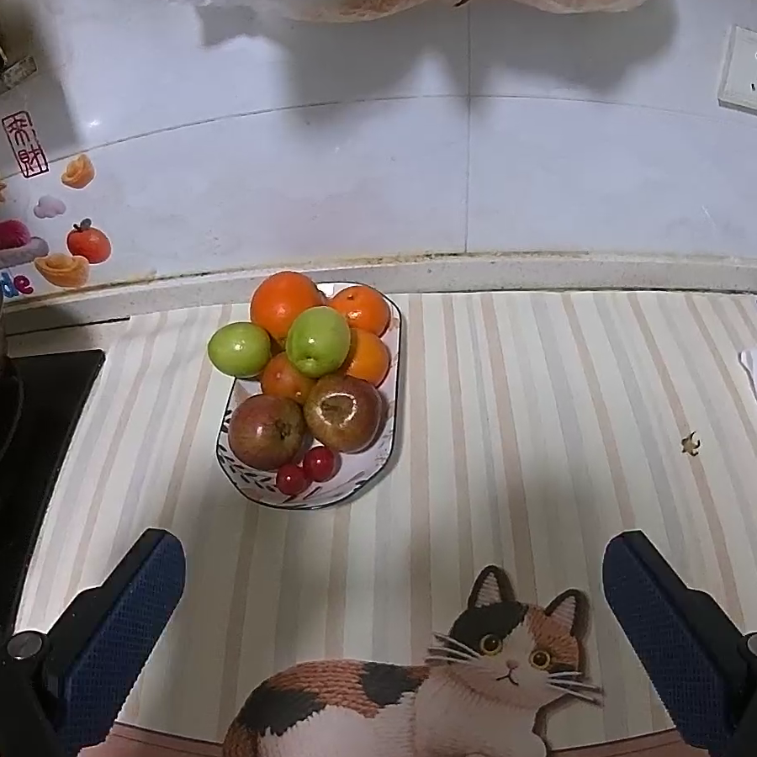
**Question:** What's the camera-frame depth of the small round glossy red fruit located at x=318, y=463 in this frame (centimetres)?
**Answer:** Maybe 41.8 centimetres.

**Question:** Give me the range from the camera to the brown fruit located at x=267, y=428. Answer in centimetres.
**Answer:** Close to 40.5 centimetres.

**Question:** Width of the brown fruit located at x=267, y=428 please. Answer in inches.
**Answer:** About 2.5 inches across.

